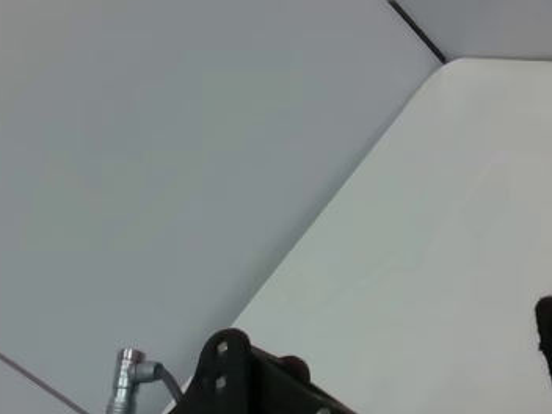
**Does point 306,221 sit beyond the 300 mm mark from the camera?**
Yes.

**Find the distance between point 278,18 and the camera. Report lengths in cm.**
About 72.8 cm.

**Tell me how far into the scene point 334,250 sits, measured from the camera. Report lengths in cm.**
About 71.1 cm.

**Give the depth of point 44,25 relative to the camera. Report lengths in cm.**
About 65.6 cm.

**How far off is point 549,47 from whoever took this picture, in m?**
About 0.662 m.

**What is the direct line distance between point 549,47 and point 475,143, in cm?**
About 7.9 cm.

